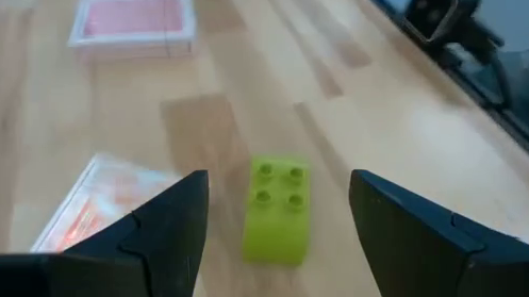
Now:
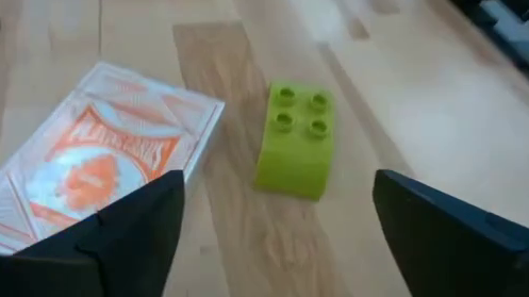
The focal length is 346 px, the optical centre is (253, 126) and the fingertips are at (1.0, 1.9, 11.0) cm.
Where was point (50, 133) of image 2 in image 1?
[59, 227]
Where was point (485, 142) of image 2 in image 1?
[456, 189]
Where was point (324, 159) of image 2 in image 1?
[302, 230]
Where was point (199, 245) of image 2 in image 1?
out of view
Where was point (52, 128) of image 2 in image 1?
[60, 222]
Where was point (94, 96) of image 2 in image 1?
[92, 189]
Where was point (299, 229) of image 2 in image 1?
out of view
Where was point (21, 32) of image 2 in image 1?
[24, 127]
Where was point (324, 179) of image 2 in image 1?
[304, 248]
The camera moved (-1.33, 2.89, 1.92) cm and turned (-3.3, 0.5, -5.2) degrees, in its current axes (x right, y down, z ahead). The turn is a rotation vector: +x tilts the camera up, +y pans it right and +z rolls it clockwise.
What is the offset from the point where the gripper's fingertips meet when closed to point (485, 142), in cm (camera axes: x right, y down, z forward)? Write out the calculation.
Same point in image 1: (456, 189)
Lens distortion: small
Without the rotation = (456, 189) rotated by (3.3, -0.5, 5.2) degrees = (444, 186)
Parallax in y = 186 − 142 = 44 px
Pixels from centre = 186 − 126 = 60 px
Depth = (focal length × move down − pixels from centre × move ahead) ÷ parallax = (346 × 2.89 − 60 × 1.92) ÷ 44 = (999.94 − 115.2) ÷ 44 = 884.74 ÷ 44 = 20.1 cm
Right of the camera ≈ 13.7 cm
Down from the camera ≈ 0.9 cm
Offset = (right, down, depth) − fingertips = (13.7, 0.9, 20.1) − (1.0, 1.9, 11.0) = (12.7, -1.0, 9.1) cm
Would the fingertips close on that exact spot? no
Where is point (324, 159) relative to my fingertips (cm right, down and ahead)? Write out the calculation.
Same point in image 1: (302, 230)
Lens distortion: small
Without the rotation = (302, 230) rotated by (3.3, -0.5, 5.2) degrees = (290, 212)
Parallax in y = 212 − 159 = 53 px
Pixels from centre = 212 − 126 = 86 px
Depth = (focal length × move down − pixels from centre × move ahead) ÷ parallax = (346 × 2.89 − 86 × 1.92) ÷ 53 = (999.94 − 165.12) ÷ 53 = 834.82 ÷ 53 = 15.8 cm
Right of the camera = (x − centre x) × depth ÷ focal length = (324 − 253) × 15.8 ÷ 346 = 3.2 cm
Down from the camera = (y − centre y) × depth ÷ focal length = (159 − 126) × 15.8 ÷ 346 = 1.5 cm
Offset = (right, down, depth) − fingertips = (3.2, 1.5, 15.8) − (1.0, 1.9, 11.0) = (2.2, -0.4, 4.8) cm
Would the fingertips close on that exact spot? no
